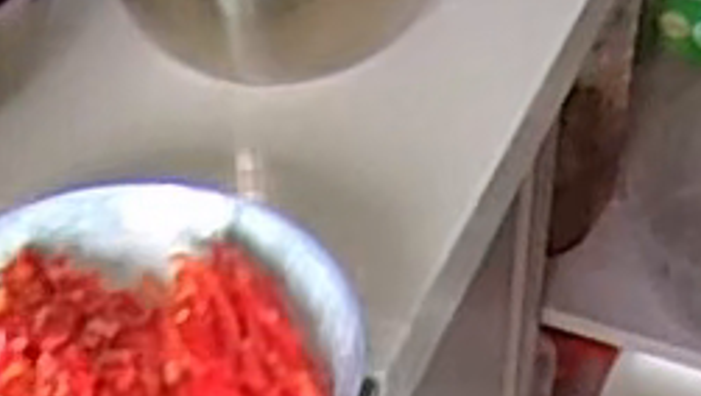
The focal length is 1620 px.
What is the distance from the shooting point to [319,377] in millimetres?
603

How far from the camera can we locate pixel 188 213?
26.18 inches

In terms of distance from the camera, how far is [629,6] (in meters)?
1.140

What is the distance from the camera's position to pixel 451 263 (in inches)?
26.90

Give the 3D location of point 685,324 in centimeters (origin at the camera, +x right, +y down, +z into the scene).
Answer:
(23.5, 8.9, 113.0)

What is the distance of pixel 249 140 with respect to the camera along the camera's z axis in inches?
32.09

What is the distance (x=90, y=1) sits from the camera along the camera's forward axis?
2.530 feet

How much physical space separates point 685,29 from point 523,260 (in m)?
0.384

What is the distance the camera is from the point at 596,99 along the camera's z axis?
1143 mm

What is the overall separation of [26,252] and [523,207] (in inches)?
18.08

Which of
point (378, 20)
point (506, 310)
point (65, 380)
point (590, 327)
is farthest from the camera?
point (590, 327)

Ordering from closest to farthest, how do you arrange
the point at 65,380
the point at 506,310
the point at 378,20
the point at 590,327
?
the point at 65,380 < the point at 378,20 < the point at 506,310 < the point at 590,327

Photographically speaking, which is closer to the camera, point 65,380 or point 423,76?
point 65,380

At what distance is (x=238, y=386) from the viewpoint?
589 millimetres

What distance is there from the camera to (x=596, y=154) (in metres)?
1.161

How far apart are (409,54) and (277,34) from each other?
92 mm

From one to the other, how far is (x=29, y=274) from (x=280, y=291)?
0.097 meters

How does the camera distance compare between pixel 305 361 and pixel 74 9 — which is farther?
pixel 74 9

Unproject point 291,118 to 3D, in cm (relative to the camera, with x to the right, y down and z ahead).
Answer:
(-2.9, -4.0, 81.9)

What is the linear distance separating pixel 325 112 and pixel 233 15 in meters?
0.091

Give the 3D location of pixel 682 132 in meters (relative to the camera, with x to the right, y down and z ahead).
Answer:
(0.250, -0.049, 1.212)

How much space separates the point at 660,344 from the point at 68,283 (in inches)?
24.57

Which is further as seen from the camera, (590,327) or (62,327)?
(590,327)
